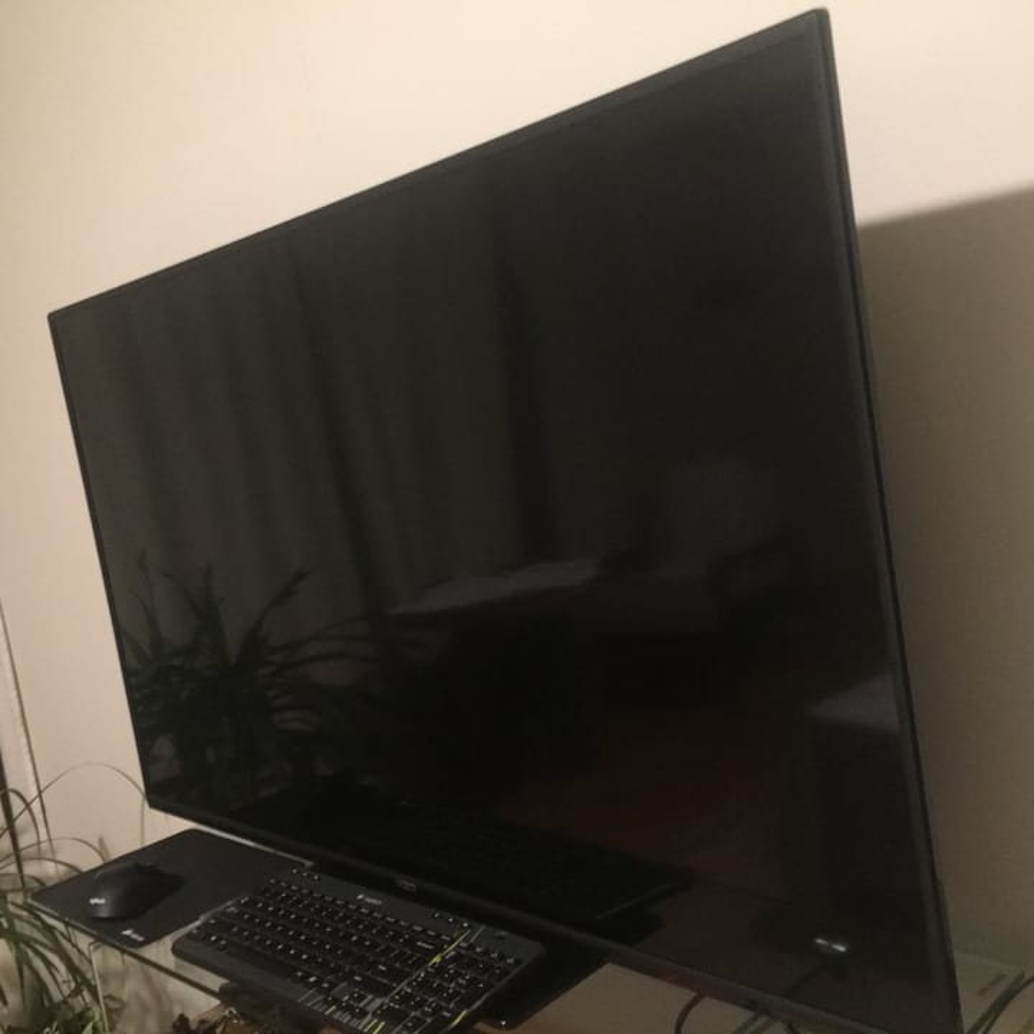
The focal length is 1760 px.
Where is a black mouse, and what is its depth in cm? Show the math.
Position in the image: (129, 889)
Opposite edges: (89, 899), (181, 876)
Size in pixels = sqrt((181 - 89)^2 + (899 - 876)^2) = 95 px
Actual size: about 10.0 cm
Depth = focal length * actual size / size in pixels = 1760 * 10.0 / 95 = 185.3 cm
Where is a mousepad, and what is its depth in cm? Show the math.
Position in the image: (183, 905)
Opposite edges: (42, 908), (297, 862)
Size in pixels = sqrt((297 - 42)^2 + (908 - 862)^2) = 259 px
Actual size: about 28.1 cm
Depth = focal length * actual size / size in pixels = 1760 * 28.1 / 259 = 190.9 cm
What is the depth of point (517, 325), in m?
1.502
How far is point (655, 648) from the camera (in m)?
1.468
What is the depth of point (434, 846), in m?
1.688
